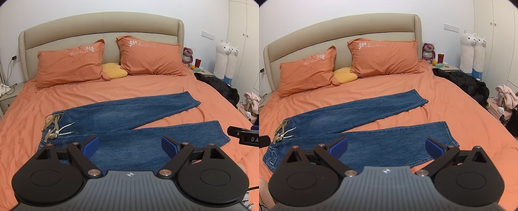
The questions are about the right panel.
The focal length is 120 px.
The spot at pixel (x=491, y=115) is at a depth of 650 mm.
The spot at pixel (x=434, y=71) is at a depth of 1121 mm.
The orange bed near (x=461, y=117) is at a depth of 654 mm.
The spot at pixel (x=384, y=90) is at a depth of 863 mm.
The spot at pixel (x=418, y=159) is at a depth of 448 mm.
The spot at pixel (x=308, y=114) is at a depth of 649 mm.
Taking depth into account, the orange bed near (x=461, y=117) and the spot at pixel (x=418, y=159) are 423 mm apart.
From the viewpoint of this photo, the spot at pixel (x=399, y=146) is 509 mm away.
